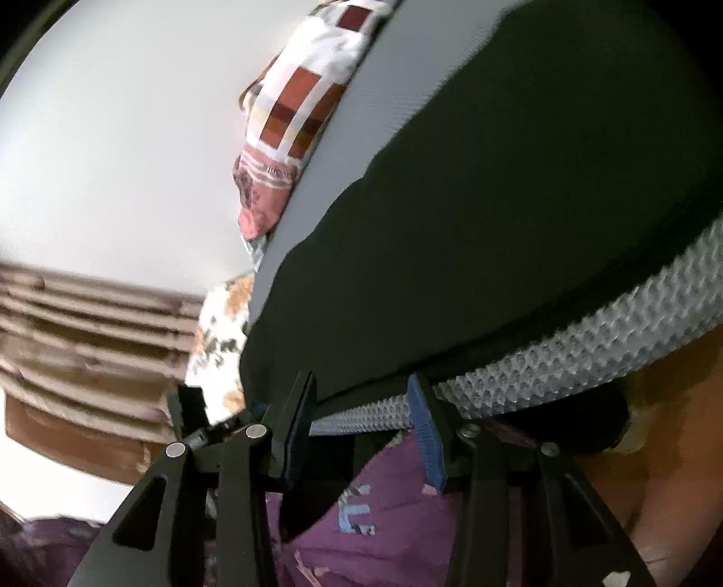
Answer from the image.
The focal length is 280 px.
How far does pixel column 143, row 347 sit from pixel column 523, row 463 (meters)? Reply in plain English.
A straight line from pixel column 523, row 463 to pixel column 143, row 347 would be 1.430m long.
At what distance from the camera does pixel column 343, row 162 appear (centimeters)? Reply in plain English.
Pixel column 343, row 162 is at a depth of 31.7cm.
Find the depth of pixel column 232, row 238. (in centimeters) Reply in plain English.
Relative to the camera, pixel column 232, row 238 sits at a depth of 92.8cm.
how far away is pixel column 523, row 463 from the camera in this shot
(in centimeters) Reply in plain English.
The z-distance from the camera to pixel column 523, row 463 is 6.3cm.
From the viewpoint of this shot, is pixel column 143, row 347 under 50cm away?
no
